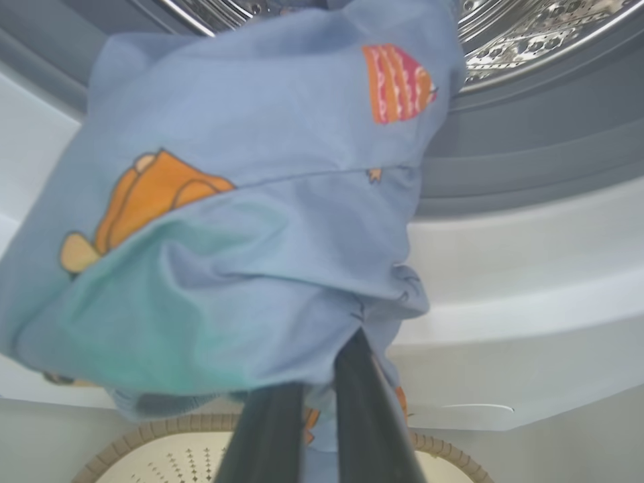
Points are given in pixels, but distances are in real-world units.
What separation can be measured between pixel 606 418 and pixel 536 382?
0.354 metres

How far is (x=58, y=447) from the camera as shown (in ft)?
1.027

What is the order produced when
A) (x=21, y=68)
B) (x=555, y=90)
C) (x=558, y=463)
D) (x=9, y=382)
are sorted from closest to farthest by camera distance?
(x=21, y=68) → (x=555, y=90) → (x=9, y=382) → (x=558, y=463)

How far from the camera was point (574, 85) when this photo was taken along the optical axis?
14.4 cm

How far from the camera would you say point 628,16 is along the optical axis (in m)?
0.135

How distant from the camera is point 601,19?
14.6 centimetres

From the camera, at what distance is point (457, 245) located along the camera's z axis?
178 millimetres

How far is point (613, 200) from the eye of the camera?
6.09 inches

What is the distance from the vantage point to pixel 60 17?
0.130 m

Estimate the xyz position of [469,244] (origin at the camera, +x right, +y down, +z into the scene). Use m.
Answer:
(0.081, 0.002, 0.178)

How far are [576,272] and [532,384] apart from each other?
147mm

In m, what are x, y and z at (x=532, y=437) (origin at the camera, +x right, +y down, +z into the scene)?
(0.289, 0.270, 0.424)

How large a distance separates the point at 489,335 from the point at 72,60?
0.253 m

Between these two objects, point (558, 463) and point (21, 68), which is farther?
point (558, 463)

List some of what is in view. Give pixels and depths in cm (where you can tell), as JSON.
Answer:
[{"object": "blue garment", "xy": [221, 234]}, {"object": "grey seal", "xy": [569, 133], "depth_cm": 13.2}, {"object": "drum", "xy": [543, 27]}]

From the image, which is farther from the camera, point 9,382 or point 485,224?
point 9,382

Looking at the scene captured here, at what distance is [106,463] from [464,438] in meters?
0.397

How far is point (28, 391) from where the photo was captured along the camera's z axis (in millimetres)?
295
